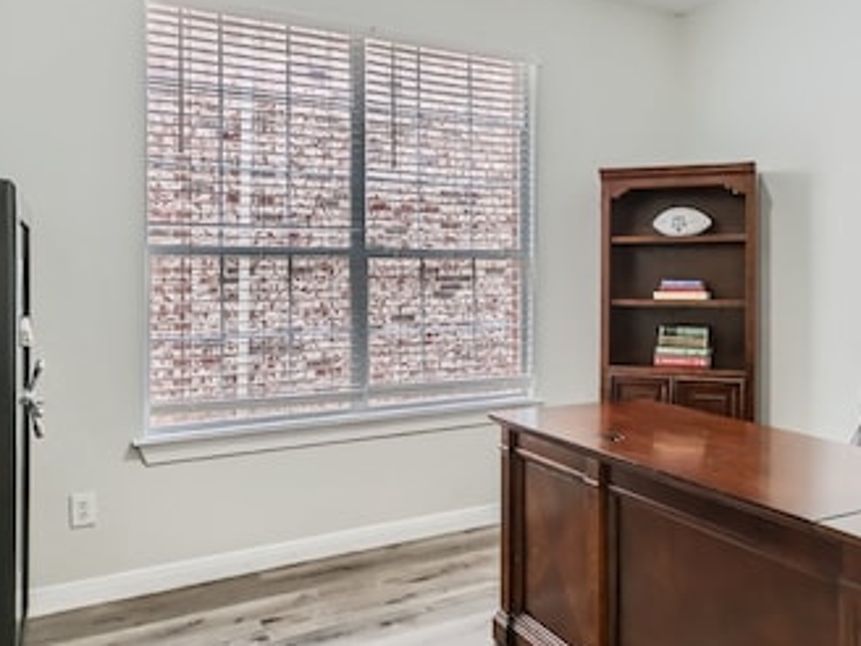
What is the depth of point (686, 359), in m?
3.990
